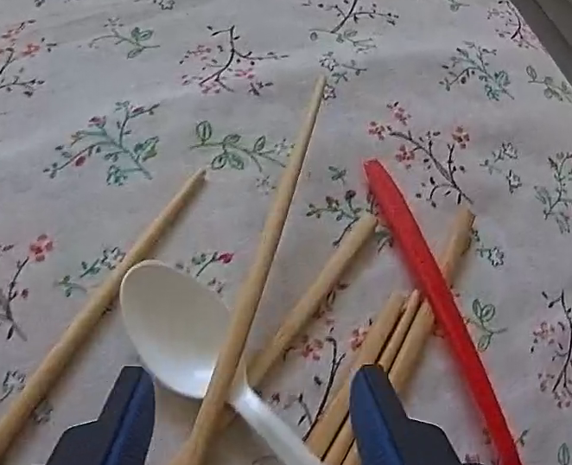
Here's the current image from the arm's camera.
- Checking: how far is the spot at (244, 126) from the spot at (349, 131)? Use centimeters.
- Straight line: 5.0 centimeters.
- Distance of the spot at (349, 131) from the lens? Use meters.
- Its depth is about 0.249 meters.
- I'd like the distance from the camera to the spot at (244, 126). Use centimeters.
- Maybe 24.0 centimeters.
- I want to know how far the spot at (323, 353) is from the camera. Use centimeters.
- Close to 20.3 centimeters.
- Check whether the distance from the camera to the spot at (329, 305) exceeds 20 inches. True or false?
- false
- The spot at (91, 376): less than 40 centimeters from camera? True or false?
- true
